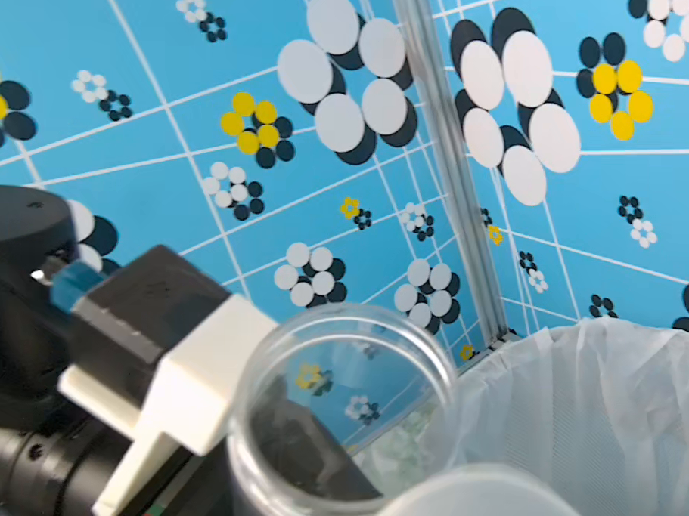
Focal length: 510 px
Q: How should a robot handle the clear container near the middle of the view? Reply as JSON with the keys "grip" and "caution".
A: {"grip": "hold it gently around its sides with even pressure", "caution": "avoid squeezing hard, as it could crack or deform"}
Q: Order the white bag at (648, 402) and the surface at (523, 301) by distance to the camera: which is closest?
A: The white bag at (648, 402), by the look of it.
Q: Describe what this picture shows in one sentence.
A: A black and white robotic gripper is beside a clear round container, with a bin-like holder lined with a thin white bag to the right and blue walls patterned with white, black and yellow flowers behind.
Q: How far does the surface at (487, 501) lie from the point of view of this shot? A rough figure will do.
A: About 80 millimetres.
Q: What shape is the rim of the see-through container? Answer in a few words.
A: Round, like a ring.
